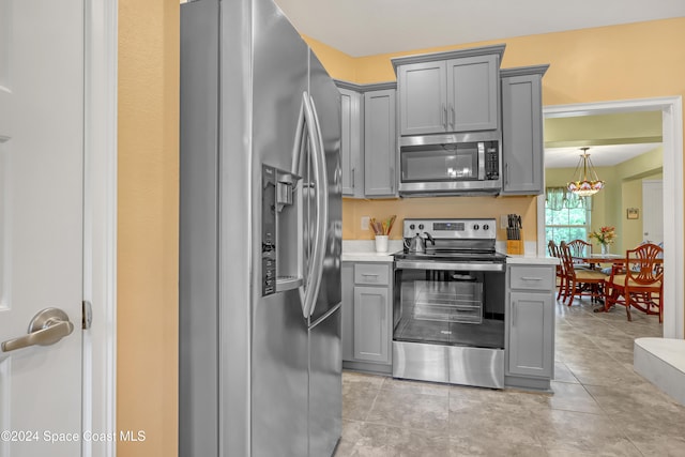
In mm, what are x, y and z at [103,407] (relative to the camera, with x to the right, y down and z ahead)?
(-579, 433, 871)

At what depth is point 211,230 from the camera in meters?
1.08

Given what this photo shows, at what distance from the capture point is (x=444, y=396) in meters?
2.55

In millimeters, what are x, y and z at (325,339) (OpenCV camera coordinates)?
(-76, 513, 1658)

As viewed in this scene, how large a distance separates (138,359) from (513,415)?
7.40ft

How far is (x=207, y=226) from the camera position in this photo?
1.09 meters

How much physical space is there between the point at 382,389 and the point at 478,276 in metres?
1.10

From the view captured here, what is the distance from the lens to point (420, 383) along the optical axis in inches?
109

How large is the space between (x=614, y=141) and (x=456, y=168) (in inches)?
144

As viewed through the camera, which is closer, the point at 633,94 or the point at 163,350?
the point at 163,350

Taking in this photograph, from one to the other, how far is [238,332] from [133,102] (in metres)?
0.69

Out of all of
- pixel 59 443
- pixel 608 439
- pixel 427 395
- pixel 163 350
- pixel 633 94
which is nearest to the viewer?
pixel 59 443

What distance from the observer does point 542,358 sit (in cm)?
258

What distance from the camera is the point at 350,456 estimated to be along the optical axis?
187cm

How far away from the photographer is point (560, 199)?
899cm

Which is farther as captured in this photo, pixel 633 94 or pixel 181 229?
pixel 633 94

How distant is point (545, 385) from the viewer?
262 centimetres

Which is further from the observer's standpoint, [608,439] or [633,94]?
[633,94]

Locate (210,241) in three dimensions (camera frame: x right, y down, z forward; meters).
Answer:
(-0.40, 0.04, 1.08)

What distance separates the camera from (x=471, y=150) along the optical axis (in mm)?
2912

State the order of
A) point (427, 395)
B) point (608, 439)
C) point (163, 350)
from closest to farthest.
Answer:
point (163, 350)
point (608, 439)
point (427, 395)

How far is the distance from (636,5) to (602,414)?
3.11 m

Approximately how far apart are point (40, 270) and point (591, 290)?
7.04m
